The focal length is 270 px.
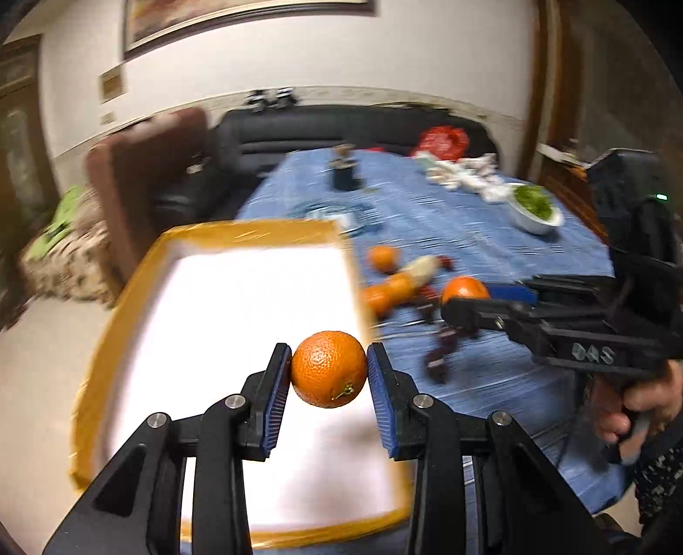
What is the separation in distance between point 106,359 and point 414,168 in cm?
73.9

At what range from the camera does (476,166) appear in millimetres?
587

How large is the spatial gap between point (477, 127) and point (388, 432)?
6.039 feet

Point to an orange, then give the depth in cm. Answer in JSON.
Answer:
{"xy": [328, 369], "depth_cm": 10.2}

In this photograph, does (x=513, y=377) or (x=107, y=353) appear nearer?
(x=107, y=353)

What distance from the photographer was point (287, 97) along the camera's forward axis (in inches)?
52.73

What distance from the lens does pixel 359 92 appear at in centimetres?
142.4

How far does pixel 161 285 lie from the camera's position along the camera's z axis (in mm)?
256

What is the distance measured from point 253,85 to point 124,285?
1.452 m

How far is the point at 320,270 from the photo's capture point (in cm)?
31.1

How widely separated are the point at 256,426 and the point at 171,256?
0.969ft

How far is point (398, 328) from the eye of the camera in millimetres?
258

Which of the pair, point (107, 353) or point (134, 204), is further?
point (134, 204)

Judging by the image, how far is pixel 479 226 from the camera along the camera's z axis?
436mm

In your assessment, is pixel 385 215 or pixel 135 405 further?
pixel 385 215

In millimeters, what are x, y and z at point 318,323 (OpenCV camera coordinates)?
(-21, 43, 250)

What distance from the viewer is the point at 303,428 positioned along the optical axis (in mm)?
169

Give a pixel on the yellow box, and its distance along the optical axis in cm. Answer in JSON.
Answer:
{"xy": [123, 300], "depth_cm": 19.7}

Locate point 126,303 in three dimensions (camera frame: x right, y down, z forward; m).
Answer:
(-0.209, 0.025, 0.200)
